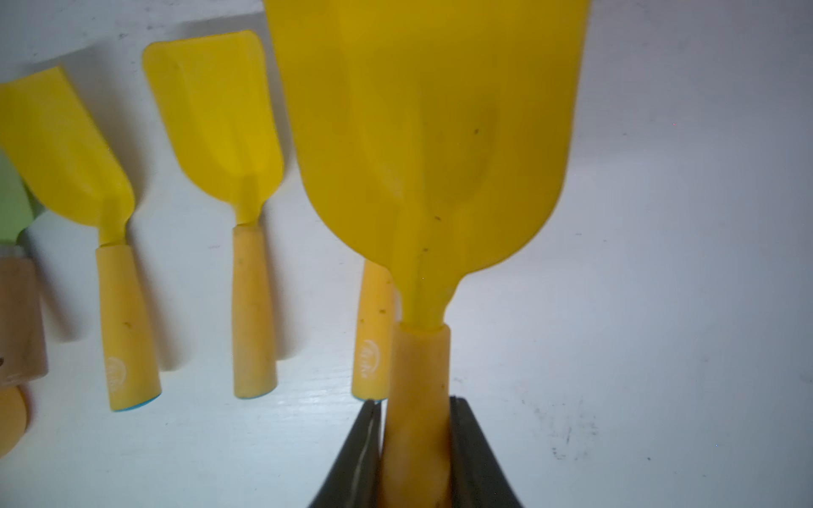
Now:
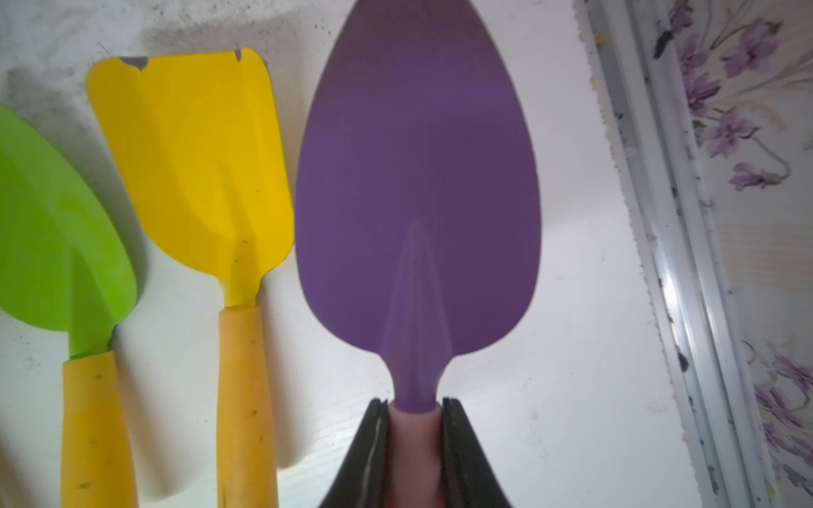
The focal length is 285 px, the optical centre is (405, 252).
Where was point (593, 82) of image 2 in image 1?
out of view
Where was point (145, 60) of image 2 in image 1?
moved
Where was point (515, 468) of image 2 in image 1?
[665, 399]
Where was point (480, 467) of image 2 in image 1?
on the gripper
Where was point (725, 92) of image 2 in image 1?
out of view
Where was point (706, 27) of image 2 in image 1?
out of view
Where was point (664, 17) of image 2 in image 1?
out of view
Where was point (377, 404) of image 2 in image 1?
on the gripper
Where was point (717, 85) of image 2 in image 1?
out of view
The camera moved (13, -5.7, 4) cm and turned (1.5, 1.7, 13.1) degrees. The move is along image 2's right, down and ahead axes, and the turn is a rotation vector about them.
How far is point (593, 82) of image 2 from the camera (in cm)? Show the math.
In image 1: out of view, so can't triangulate
Estimated depth ≈ 13.7 cm
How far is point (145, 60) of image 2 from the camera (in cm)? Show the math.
In image 1: it moved, so can't triangulate
Estimated depth ≈ 10.8 cm
